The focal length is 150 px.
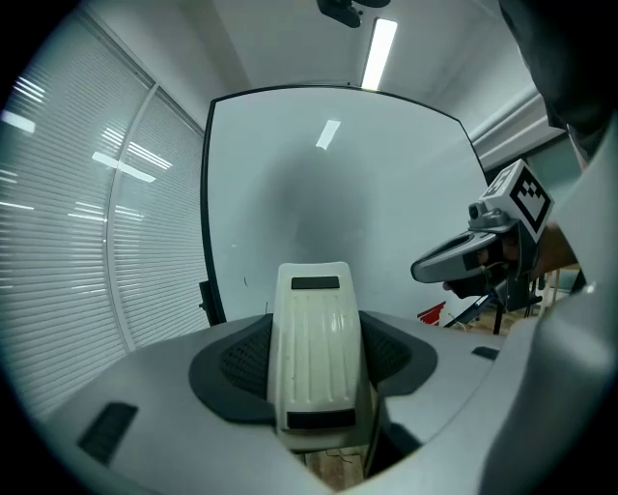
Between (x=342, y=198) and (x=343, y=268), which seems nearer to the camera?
(x=343, y=268)

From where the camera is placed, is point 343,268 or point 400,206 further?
point 400,206

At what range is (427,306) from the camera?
0.35 m

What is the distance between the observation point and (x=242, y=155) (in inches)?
13.68

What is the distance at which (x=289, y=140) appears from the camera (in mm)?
355

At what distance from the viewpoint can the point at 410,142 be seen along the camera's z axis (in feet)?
1.26

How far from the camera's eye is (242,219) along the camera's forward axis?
0.34m

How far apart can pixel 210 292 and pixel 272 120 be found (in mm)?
520

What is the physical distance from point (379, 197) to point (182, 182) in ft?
3.49

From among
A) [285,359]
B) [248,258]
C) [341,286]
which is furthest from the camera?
[248,258]

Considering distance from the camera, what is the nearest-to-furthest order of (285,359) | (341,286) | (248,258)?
(285,359)
(341,286)
(248,258)

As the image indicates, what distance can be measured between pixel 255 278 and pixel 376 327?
0.31 metres

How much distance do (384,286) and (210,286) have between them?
44.1cm

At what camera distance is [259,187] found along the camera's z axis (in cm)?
34.4

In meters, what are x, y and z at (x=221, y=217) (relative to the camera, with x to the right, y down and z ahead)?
(-0.221, -0.073, 0.333)

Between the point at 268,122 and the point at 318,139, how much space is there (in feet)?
0.54

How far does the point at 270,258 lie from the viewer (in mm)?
333

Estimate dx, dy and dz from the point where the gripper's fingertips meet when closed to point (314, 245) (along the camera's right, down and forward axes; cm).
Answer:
(0.5, -5.6, 23.0)

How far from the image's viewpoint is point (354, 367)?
2.64 inches

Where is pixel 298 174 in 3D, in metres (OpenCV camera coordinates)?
(-0.026, -0.183, 0.350)

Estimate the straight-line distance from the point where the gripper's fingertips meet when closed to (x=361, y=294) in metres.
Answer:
0.27

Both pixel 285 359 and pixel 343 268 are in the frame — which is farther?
pixel 343 268

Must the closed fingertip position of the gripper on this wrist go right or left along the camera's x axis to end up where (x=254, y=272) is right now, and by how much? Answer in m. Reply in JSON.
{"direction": "left", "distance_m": 0.136}

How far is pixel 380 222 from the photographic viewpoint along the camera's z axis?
0.35 metres

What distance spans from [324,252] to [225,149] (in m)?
0.41

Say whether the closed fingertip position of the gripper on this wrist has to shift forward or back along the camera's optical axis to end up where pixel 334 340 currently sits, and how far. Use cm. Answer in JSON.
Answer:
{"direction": "back", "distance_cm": 3.4}

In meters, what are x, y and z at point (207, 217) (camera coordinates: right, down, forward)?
(-0.261, -0.075, 0.327)
